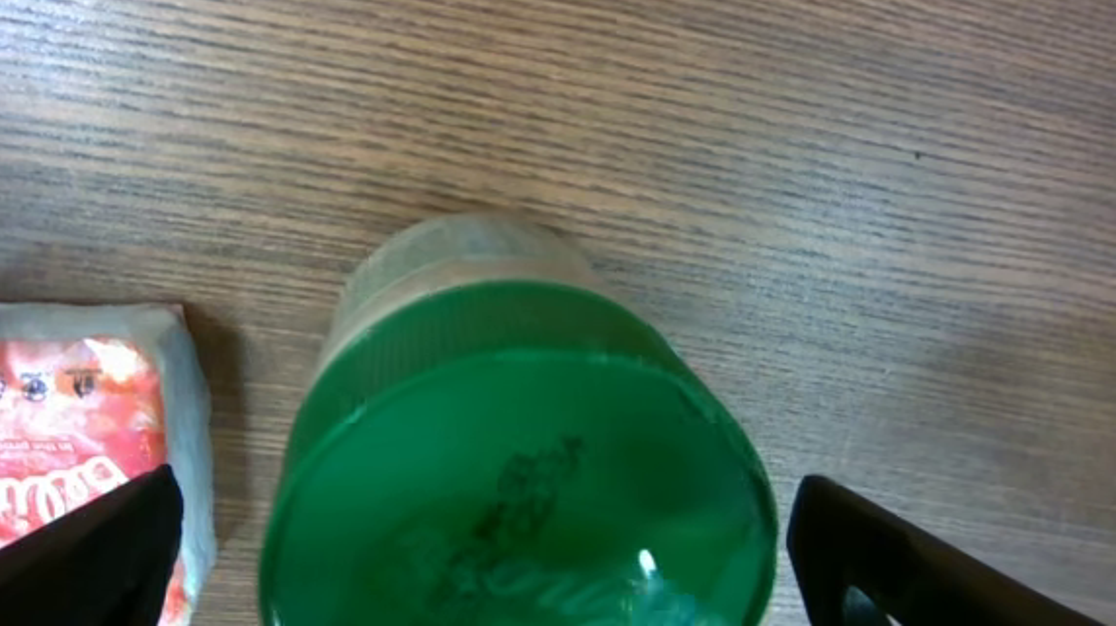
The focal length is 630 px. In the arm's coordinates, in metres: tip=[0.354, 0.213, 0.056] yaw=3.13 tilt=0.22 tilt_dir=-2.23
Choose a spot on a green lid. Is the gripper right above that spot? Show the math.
Green lid: pixel (521, 451)
Where the gripper would land: (483, 505)
Offset right in the image ≈ 0.002 m
Offset up in the image ≈ 0.019 m
Image right, in the arm's axes = (cos(yaw), sin(yaw)) = (cos(3.13), sin(3.13)) = (-1.000, 0.012)
Image up, in the arm's axes = (-sin(yaw), cos(yaw)) = (-0.012, -1.000)
Move = offset right × image right + offset up × image up = 0.002 × (-1.000, 0.012) + 0.019 × (-0.012, -1.000) = (-0.002, -0.019) m
New position = tip + move = (0.354, 0.213) + (-0.002, -0.019) = (0.352, 0.194) m
Length of the move = √((-0.002)² + (-0.019)²) = 0.019 m
Lined up (within 0.02 m)? 0.019 < 0.02, so yes
